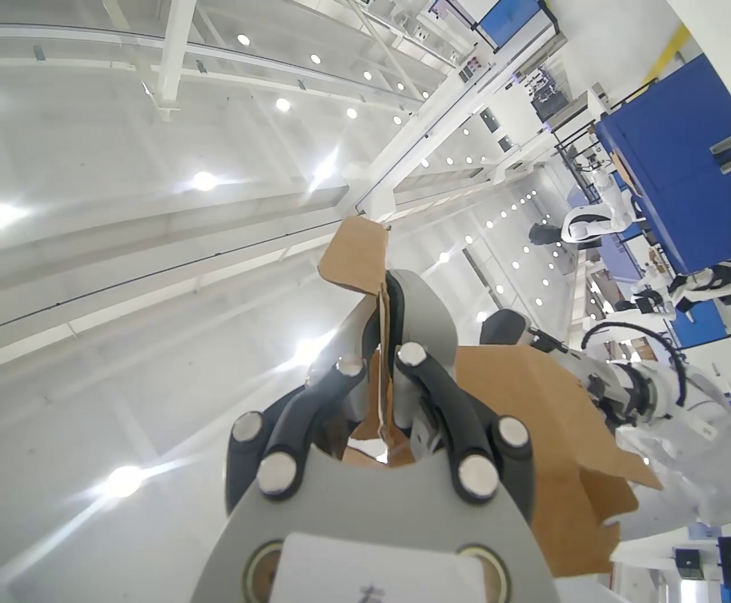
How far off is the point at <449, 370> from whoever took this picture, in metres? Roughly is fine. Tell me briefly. The point at <449, 370> has a depth from the camera of 0.09 m.
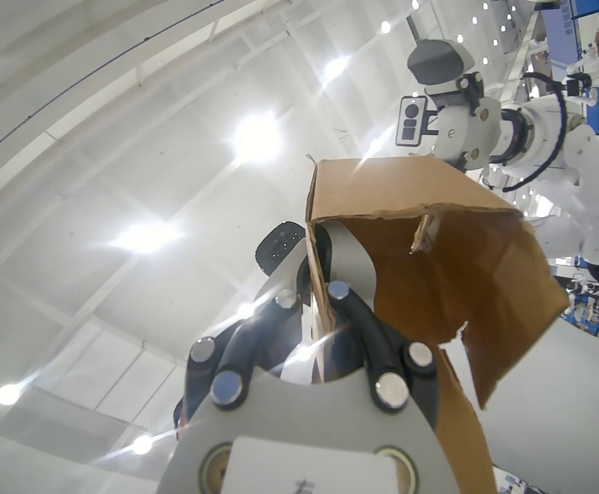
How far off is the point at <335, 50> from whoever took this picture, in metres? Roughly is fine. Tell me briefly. The point at <335, 50> has a depth from the camera of 3.83 m.
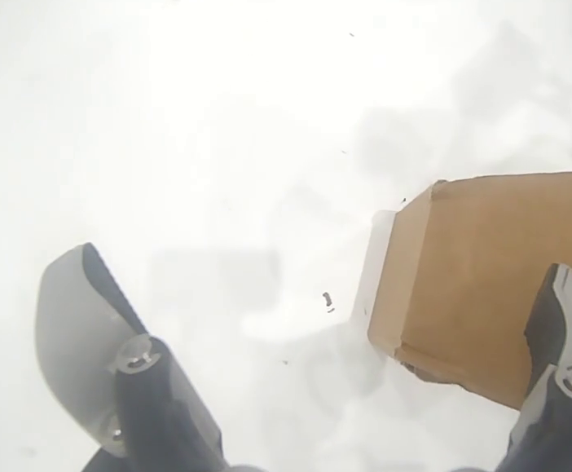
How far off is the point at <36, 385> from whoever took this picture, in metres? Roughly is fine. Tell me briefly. The point at <36, 385> has a depth from the camera of 0.23 m.
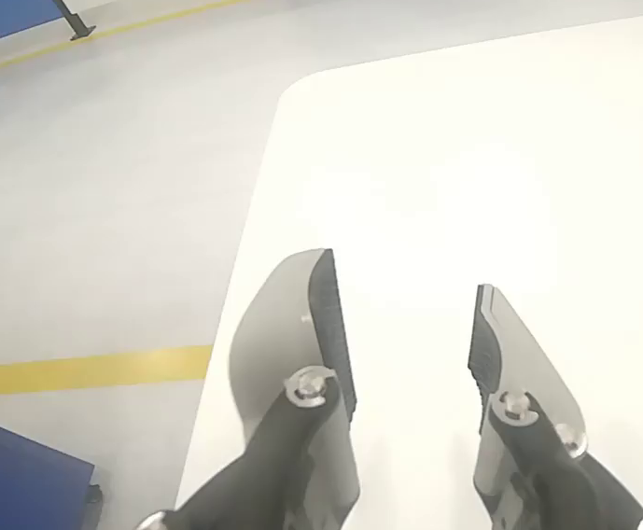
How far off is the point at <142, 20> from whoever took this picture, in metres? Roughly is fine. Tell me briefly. The point at <142, 20> has a depth from the camera of 3.39 m.
